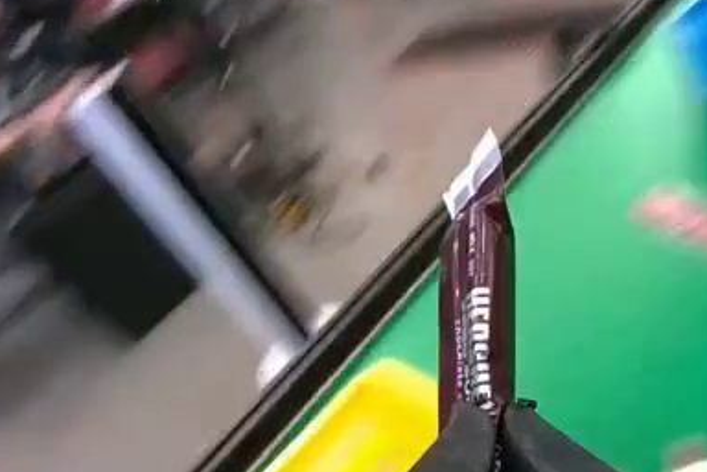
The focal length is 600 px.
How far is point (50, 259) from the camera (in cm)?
222.5
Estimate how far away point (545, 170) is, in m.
0.45
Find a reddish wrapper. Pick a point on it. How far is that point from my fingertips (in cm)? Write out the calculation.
Where the fingertips would meet: at (497, 430), depth ≈ 11.0 cm
Reddish wrapper: at (479, 244), depth ≈ 12.2 cm
Forward = object depth − fingertip depth = 12.2 − 11.0 = 1.2 cm
Right of the fingertips ≈ -0.2 cm
Down from the fingertips ≈ -3.6 cm
Straight-line distance = √(forward² + right² + down²) = √(1.2² + (-0.2)² + (-3.6)²) = 3.8 cm
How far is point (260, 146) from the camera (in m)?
3.28
